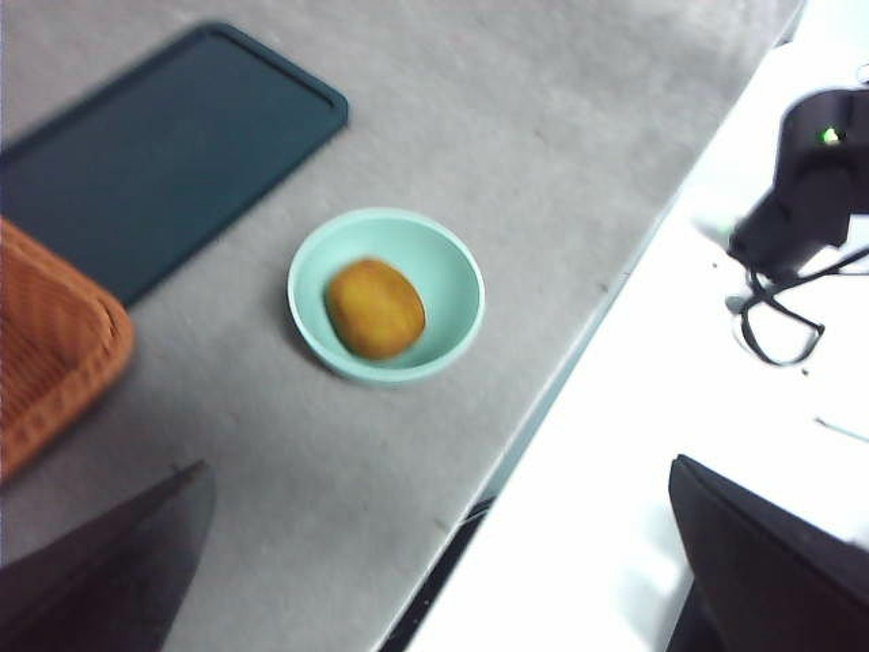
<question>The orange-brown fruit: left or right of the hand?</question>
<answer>left</answer>
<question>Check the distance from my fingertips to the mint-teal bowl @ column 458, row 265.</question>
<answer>about 30.2 centimeters</answer>
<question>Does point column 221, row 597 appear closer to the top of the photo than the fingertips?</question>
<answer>no</answer>
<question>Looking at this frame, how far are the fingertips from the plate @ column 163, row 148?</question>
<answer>about 43.8 centimeters</answer>
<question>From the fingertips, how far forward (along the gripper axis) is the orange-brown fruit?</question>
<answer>about 26.1 centimeters</answer>
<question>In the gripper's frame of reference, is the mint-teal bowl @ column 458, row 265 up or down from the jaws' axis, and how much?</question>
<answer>3.6 centimeters down</answer>
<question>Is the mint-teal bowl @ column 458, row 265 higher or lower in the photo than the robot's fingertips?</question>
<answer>higher</answer>
